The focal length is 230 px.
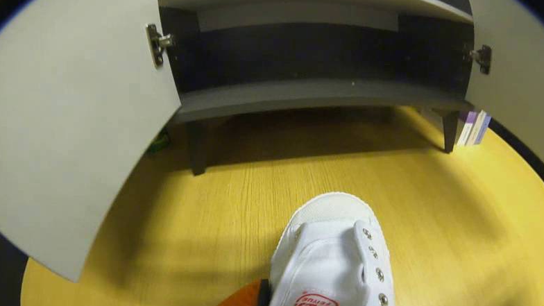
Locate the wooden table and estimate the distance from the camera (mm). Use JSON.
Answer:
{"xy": [176, 226], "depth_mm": 243}

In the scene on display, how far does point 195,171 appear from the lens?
12.48 inches

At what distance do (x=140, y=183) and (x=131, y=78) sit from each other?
228 mm

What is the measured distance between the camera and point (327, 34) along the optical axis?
1.382ft

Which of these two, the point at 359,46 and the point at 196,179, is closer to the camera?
the point at 196,179

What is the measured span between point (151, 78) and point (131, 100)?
45 mm

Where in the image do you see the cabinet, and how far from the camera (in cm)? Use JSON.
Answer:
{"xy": [315, 39], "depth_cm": 42.8}

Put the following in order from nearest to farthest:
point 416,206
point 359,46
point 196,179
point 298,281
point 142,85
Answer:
1. point 298,281
2. point 142,85
3. point 416,206
4. point 196,179
5. point 359,46

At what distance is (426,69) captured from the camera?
0.359m

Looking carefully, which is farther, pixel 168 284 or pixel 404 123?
pixel 404 123

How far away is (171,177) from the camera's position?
0.319 m

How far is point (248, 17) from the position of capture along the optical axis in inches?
15.21

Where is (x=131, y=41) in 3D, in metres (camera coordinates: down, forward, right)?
(-0.117, 0.142, -0.121)

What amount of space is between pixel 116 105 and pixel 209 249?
189mm

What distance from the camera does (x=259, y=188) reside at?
289 mm

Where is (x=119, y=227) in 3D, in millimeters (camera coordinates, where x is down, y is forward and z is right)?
(110, 240, -215)

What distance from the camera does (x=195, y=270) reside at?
0.191 metres

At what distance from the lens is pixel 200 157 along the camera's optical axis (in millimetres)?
308

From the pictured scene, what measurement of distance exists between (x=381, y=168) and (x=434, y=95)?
0.528 feet
